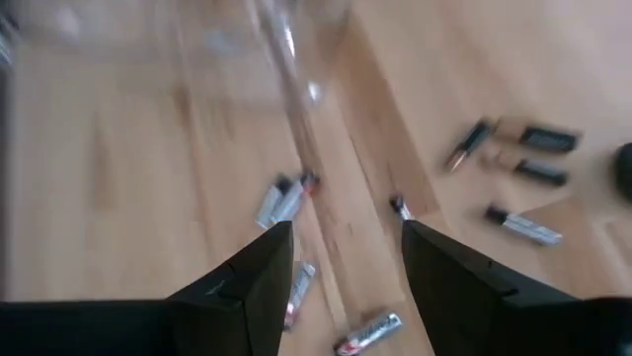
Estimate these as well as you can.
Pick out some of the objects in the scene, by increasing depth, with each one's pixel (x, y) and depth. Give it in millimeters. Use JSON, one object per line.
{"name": "silver battery", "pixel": [516, 223], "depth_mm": 211}
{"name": "black and copper battery", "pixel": [539, 171], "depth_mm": 213}
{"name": "silver battery", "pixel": [380, 327], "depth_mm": 215}
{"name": "black and copper battery", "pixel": [481, 132], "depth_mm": 224}
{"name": "black and copper battery", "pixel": [520, 131], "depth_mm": 225}
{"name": "silver battery", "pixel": [398, 205], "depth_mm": 234}
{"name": "clear plastic container", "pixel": [299, 39], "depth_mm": 291}

